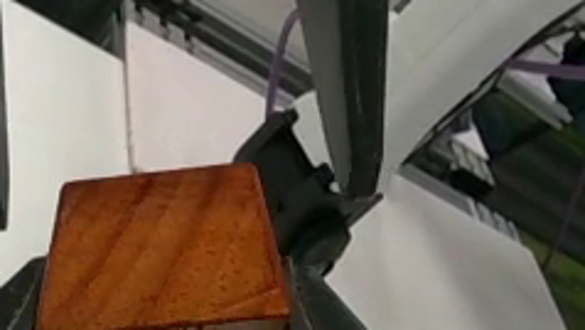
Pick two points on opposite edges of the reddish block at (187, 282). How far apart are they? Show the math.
Actual span ~ 3.2 cm
Edge pixels: (41, 298), (285, 272)
Span in pixels = sqrt((285 - 41)**2 + (298 - 272)**2) = 245 px
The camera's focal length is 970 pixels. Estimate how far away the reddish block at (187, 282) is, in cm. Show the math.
Distance from the camera = focal length * actual span / span in pixels = 970 * 3.2 / 245 = 12.7 cm
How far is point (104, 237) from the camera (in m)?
0.134
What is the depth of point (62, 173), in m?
0.690
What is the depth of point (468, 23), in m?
0.512
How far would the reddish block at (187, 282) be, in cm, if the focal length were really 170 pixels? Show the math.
Distance from the camera = focal length * actual span / span in pixels = 170 * 3.2 / 245 = 2.2 cm
